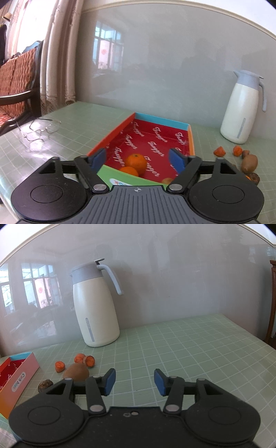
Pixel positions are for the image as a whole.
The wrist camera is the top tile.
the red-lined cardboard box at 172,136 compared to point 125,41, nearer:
red-lined cardboard box at 172,136
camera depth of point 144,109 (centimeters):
57.1
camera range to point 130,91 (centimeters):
56.6
